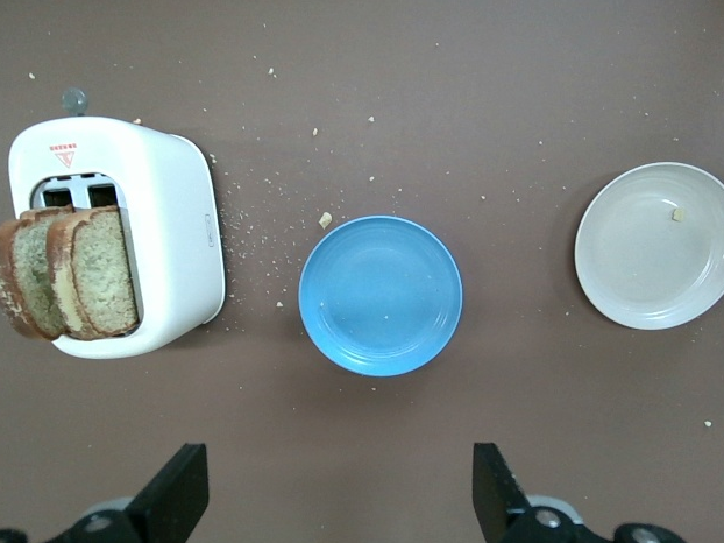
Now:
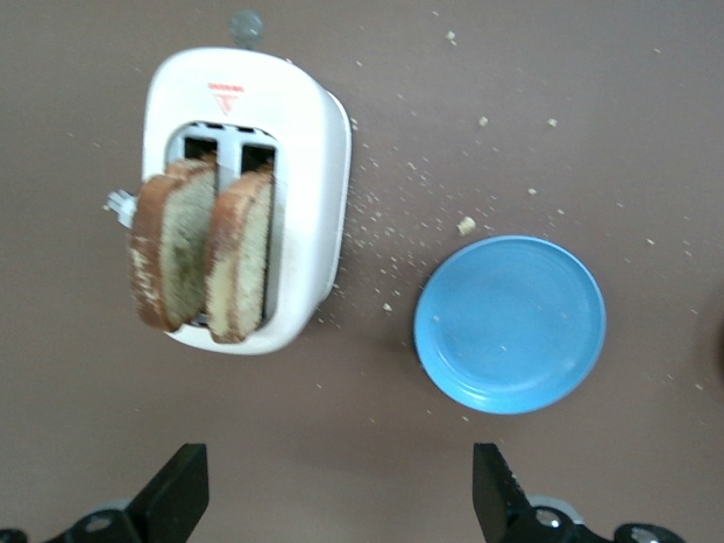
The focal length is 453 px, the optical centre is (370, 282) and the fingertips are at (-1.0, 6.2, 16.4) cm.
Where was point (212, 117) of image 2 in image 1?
[58, 171]
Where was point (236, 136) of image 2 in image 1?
[82, 182]
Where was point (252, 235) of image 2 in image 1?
[96, 251]
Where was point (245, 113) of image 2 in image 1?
[82, 163]
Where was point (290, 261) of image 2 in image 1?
[145, 269]
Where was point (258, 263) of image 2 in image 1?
[116, 275]
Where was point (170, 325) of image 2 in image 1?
[45, 334]
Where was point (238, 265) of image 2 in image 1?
[79, 272]
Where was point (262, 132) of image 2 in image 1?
[100, 174]
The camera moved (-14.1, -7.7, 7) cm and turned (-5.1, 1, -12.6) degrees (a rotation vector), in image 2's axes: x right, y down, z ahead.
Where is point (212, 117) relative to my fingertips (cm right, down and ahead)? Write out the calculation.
In image 1: (58, 171)
Lens distortion: small
Corrected for the turn = (58, 171) rotated by (5.1, -1, 12.6) degrees = (73, 56)
Disparity in x = 73 - 212 = -139 px
Pixels from centre = 73 - 370 = -297 px
Depth = (focal length × move right - pixels from centre × move ahead) / disparity = (453 × (-14.1) - (-297) × 7) / (-139) = (-6387.3 - (-2079)) / (-139) = -4308.3 / (-139) = 31.0 cm
Right of the camera = (x - centre x) × depth / focal length = (212 - 370) × 31.0 / 453 = -10.8 cm
Down from the camera = (y - centre y) × depth / focal length = (117 - 282) × 31.0 / 453 = -11.3 cm
From the fingertips = (right, down, depth) - fingertips = (-10.8, -11.3, 31.0) - (-1.0, 6.2, 16.4) = (-9.8, -17.5, 14.6) cm
Is that point where the fingertips would close? no
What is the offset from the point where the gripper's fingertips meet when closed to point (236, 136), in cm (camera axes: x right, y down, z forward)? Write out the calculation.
In image 1: (82, 182)
Lens distortion: small
Corrected for the turn = (82, 182) rotated by (5.1, -1, 12.6) degrees = (96, 73)
Disparity in x = 96 - 236 = -140 px
Pixels from centre = 96 - 370 = -274 px
Depth = (focal length × move right - pixels from centre × move ahead) / disparity = (453 × (-14.1) - (-274) × 7) / (-140) = (-6387.3 - (-1918)) / (-140) = -4469.3 / (-140) = 31.9 cm
Right of the camera = (x - centre x) × depth / focal length = (236 - 370) × 31.9 / 453 = -9.4 cm
Down from the camera = (y - centre y) × depth / focal length = (136 - 282) × 31.9 / 453 = -10.3 cm
From the fingertips = (right, down, depth) - fingertips = (-9.4, -10.3, 31.9) - (-1.0, 6.2, 16.4) = (-8.4, -16.5, 15.5) cm
Is that point where the fingertips would close? no
